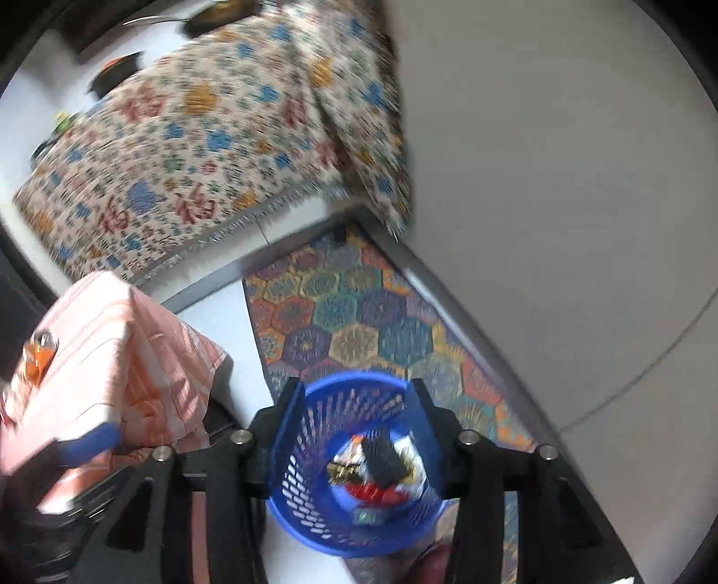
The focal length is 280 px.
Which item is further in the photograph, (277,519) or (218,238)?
(218,238)

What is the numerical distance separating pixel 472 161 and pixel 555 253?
0.180 metres

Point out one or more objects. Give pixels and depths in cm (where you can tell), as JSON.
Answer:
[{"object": "hexagon-patterned rug", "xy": [350, 314], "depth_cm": 76.4}, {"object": "blue mesh basket", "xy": [310, 454]}, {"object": "pink striped cloth", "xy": [112, 351]}]

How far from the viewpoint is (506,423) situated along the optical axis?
49.0 centimetres

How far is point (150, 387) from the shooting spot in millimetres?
295

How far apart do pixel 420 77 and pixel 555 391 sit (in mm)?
558

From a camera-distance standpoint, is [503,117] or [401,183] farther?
[401,183]

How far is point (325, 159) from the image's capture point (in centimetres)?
67.3

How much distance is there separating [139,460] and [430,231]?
65.8 centimetres

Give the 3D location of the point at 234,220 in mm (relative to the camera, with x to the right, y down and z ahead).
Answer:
(-361, -276, 761)

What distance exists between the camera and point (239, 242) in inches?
33.30

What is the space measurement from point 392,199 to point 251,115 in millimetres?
445

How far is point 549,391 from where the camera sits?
0.373 m

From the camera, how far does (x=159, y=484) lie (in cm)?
5.0

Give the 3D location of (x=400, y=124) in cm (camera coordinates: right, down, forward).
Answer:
(9.3, -36.3, 44.5)

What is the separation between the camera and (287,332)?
2.530ft

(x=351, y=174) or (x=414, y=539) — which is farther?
(x=351, y=174)

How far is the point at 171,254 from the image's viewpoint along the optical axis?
0.731m
